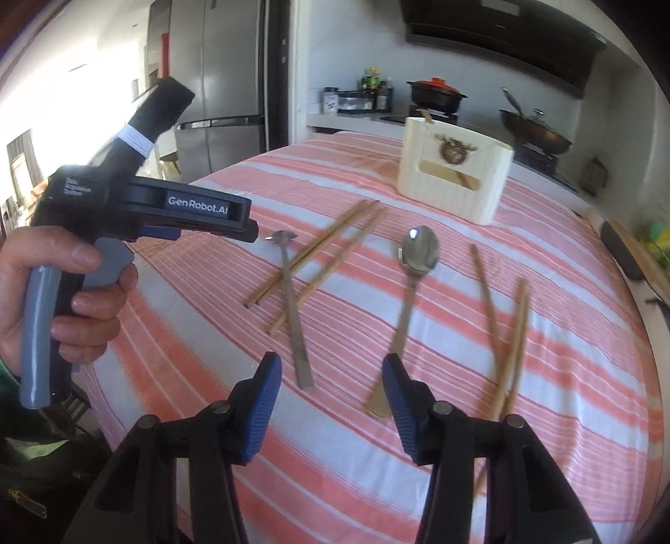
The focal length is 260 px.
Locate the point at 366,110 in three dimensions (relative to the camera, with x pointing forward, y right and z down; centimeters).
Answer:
(93.0, 16.0, -79.2)

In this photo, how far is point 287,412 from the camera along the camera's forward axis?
13.9 cm

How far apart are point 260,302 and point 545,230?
470mm

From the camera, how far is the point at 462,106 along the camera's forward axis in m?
0.888

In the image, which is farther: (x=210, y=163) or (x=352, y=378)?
(x=210, y=163)

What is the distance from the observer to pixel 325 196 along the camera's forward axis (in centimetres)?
35.3

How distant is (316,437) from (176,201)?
0.149 meters

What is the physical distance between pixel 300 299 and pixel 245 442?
14.7 cm

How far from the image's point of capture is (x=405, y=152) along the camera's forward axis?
332 mm

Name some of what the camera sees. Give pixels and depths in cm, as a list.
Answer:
- long spoon [413, 285]: 22.4 cm

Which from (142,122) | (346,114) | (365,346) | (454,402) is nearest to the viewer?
(142,122)

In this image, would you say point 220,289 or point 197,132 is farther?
point 197,132

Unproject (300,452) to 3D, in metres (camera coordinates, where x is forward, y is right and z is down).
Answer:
(0.121, -0.017, 0.090)

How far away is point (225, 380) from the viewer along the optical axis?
150mm

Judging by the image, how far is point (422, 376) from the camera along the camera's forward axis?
160 mm

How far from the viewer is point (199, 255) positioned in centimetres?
24.5

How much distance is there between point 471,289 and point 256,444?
0.751 ft

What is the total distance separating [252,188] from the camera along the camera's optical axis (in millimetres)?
372
